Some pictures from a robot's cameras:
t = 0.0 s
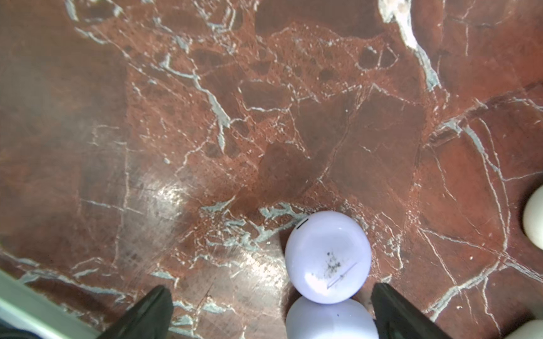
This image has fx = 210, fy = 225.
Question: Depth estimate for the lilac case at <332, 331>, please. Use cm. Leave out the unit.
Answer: 11.2

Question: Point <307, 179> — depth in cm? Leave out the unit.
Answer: 12.7

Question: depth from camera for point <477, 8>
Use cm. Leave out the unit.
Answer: 12.9

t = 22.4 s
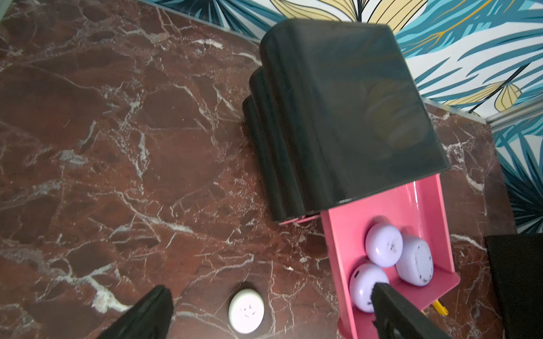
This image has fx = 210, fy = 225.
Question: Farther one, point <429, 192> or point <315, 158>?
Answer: point <429, 192>

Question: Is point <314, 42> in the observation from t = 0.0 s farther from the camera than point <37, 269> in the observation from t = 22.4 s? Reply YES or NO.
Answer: NO.

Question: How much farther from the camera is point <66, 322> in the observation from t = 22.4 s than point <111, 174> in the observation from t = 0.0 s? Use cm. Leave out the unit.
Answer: 12.8

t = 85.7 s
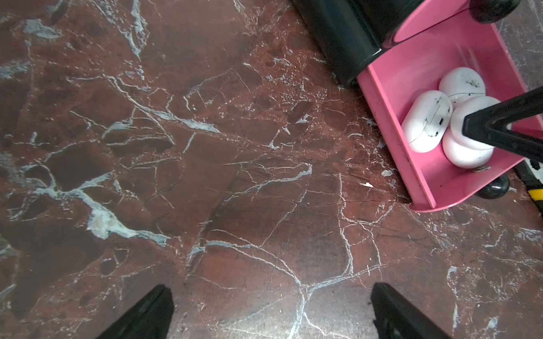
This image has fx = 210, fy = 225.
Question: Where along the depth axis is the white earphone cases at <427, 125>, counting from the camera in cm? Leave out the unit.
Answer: 20.7

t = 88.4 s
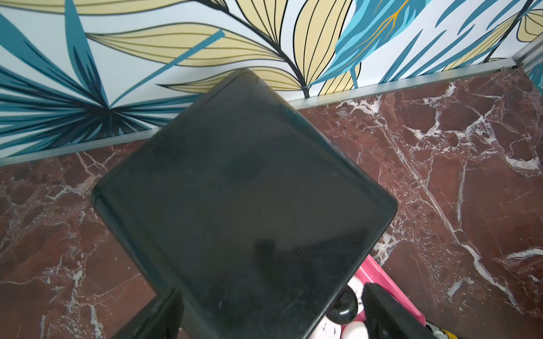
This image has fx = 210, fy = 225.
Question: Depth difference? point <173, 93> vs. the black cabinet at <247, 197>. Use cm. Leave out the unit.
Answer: 18.2

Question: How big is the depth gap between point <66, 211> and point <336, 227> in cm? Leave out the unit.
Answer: 17.5

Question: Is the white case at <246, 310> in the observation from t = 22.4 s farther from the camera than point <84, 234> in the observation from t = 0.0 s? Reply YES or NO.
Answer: YES.

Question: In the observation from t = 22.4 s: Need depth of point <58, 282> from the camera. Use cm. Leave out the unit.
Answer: 24.9

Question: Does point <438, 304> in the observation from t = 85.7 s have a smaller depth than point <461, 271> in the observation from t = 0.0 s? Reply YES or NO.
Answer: NO.

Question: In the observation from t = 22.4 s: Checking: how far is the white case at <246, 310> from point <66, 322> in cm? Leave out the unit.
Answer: 20.9

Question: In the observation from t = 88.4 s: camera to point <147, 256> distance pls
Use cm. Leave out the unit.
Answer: 15.8

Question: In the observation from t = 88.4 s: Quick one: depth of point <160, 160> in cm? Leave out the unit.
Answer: 17.9

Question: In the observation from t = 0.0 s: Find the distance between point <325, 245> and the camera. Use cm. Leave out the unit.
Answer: 11.2

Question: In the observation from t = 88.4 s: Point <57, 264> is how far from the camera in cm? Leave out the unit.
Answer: 31.5

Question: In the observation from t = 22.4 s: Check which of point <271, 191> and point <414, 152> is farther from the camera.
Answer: point <271, 191>

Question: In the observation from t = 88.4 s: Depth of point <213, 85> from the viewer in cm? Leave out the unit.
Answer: 35.8

